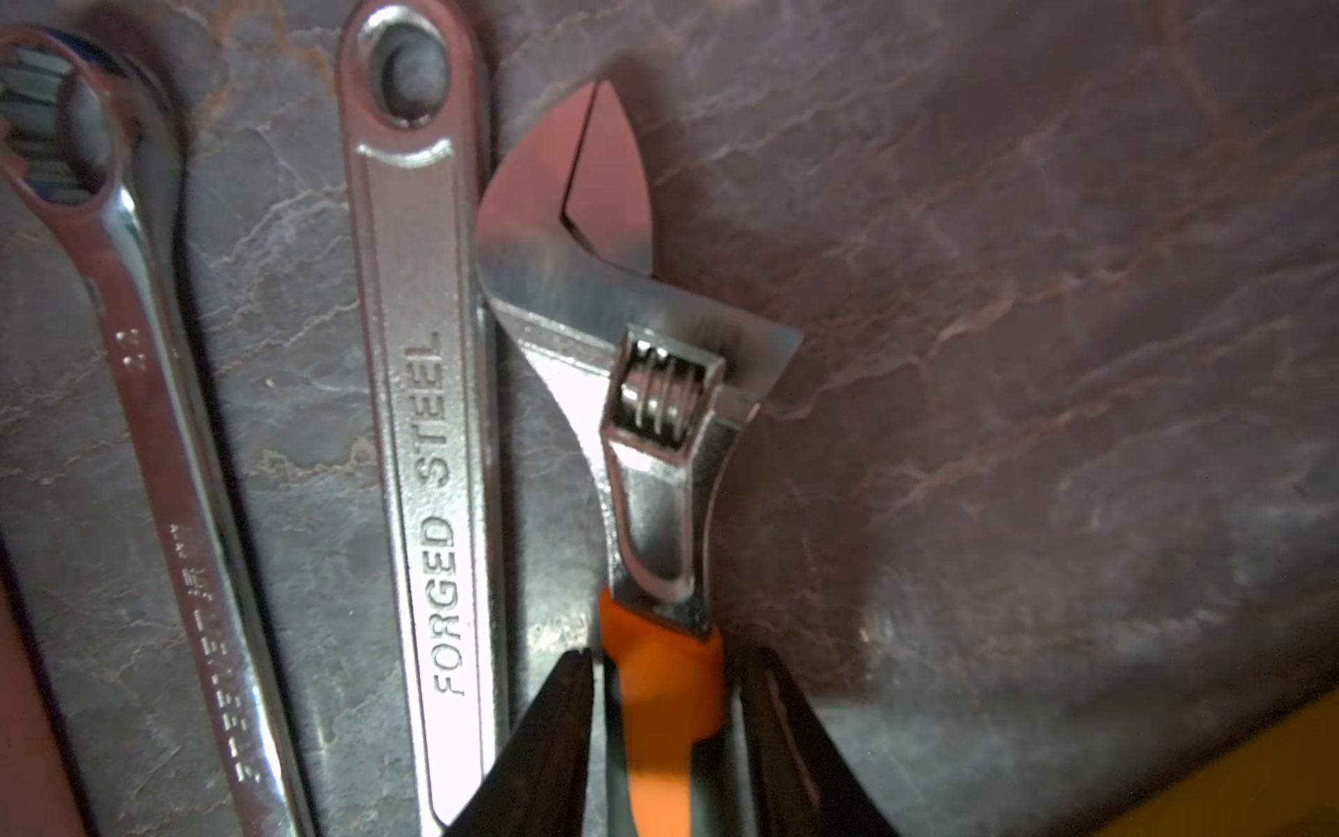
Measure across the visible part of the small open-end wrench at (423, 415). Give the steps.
Real span ≈ 2.5 cm
Edge pixels: (376, 420), (494, 408)
Apparent span = √((494 − 376)² + (420 − 408)²) = 119 px
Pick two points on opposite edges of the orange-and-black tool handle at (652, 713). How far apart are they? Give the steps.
Real span ≈ 2.3 cm
Edge pixels: (606, 715), (726, 710)
Apparent span = √((726 − 606)² + (715 − 710)²) = 120 px
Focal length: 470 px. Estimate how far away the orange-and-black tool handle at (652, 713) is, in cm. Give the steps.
Depth = focal length × real span ÷ apparent span = 470 × 2.3 ÷ 120 = 9.0 cm
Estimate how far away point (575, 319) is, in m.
0.079
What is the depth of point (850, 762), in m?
0.099
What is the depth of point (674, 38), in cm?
8.1
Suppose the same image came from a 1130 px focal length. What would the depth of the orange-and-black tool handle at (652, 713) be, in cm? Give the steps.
Depth = focal length × real span ÷ apparent span = 1130 × 2.3 ÷ 120 = 21.7 cm
